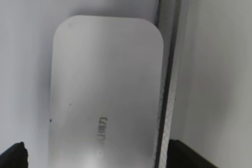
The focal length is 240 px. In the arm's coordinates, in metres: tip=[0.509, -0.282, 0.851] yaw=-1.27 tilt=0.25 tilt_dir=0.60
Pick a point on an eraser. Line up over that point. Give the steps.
Eraser: at (104, 121)
Spot straight below the gripper: (97, 145)
Offset right in the picture ~ 0.003 m
Offset up in the picture ~ 0.015 m
Picture right, in the arm's axes = (cos(yaw), sin(yaw)) = (cos(-1.27), sin(-1.27)) = (0.296, -0.955)
Picture up, in the arm's axes = (-sin(yaw), cos(yaw)) = (0.955, 0.296)
Move = offset right * picture right + offset up * picture up = 0.003 * (0.296, -0.955) + 0.015 * (0.955, 0.296) = (0.015, 0.002) m
New position = tip + move = (0.509, -0.282) + (0.015, 0.002) = (0.524, -0.280) m
Length of the move = sqrt(0.015**2 + 0.002**2) = 0.015 m
Lined up before the move (within 0.02 m)? 0.015 < 0.02, so yes
